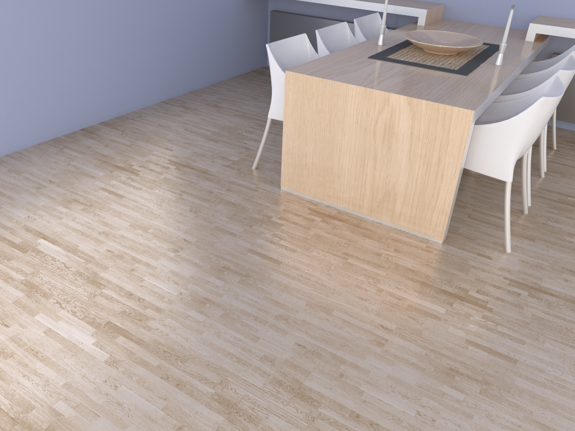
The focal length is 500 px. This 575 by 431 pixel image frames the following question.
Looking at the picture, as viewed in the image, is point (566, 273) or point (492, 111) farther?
point (492, 111)

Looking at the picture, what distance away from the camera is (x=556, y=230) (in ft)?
9.02

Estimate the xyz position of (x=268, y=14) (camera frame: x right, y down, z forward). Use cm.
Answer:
(-20, -211, 522)

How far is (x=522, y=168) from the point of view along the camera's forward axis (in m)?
2.78

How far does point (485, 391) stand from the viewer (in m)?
1.78

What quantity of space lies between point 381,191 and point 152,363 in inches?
57.3

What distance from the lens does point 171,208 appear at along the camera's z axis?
9.11 ft

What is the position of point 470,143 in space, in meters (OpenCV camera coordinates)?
(0.90, -0.35, 2.44)

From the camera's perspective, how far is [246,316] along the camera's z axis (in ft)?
6.75

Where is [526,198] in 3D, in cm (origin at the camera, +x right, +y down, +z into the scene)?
(138, -10, 286)

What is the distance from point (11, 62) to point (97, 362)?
7.34 ft

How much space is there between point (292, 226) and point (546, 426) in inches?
57.5

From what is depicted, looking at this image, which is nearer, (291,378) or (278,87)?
(291,378)

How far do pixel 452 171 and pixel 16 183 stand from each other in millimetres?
2460

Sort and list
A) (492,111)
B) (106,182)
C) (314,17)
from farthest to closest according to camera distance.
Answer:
(314,17)
(106,182)
(492,111)

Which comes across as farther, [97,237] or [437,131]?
[97,237]

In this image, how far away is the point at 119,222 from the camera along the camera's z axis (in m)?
2.63

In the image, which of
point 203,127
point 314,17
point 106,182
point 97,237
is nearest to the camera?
point 97,237

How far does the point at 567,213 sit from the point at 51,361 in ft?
9.16

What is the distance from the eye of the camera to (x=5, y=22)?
9.89 feet

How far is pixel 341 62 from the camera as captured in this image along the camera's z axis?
2856mm

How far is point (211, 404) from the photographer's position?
1683 millimetres

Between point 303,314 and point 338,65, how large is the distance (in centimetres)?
147
